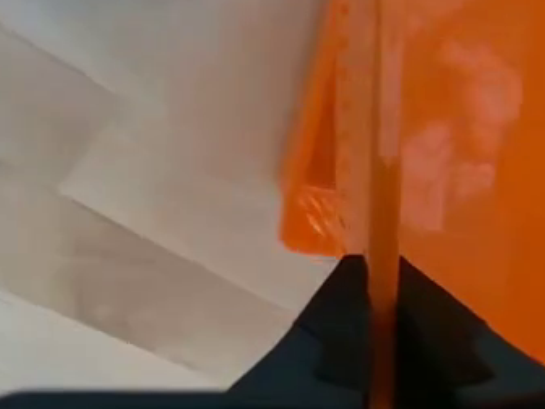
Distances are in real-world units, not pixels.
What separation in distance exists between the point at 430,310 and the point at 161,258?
0.183 meters

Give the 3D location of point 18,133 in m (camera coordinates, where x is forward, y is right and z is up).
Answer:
(0.216, -0.099, 0.028)

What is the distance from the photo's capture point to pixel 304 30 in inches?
9.02

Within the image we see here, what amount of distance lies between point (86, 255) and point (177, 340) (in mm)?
59

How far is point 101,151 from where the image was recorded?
22.5 centimetres

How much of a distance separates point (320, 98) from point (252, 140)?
3.6 cm

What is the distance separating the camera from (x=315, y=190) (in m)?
0.237

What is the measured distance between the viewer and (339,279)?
0.087 metres

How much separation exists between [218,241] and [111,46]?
95 mm

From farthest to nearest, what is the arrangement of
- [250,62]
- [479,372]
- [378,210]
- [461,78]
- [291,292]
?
1. [291,292]
2. [250,62]
3. [461,78]
4. [378,210]
5. [479,372]

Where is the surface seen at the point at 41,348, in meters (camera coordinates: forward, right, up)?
(0.241, -0.100, -0.063)

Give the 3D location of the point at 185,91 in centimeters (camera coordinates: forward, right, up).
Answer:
(22.5, -3.6, 4.8)

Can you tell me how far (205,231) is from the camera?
244mm

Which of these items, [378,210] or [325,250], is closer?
[378,210]

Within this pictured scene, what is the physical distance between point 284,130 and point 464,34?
8.8cm

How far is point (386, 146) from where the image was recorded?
0.081 metres

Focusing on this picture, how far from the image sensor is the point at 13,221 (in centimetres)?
22.4

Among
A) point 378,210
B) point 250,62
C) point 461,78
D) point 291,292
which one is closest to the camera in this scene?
point 378,210

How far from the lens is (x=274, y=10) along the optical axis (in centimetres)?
22.2

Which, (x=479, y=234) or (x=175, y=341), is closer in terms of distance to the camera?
(x=479, y=234)

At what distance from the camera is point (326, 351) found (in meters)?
0.064

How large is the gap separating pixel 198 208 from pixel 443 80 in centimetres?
11.9

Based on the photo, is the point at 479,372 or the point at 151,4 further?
the point at 151,4
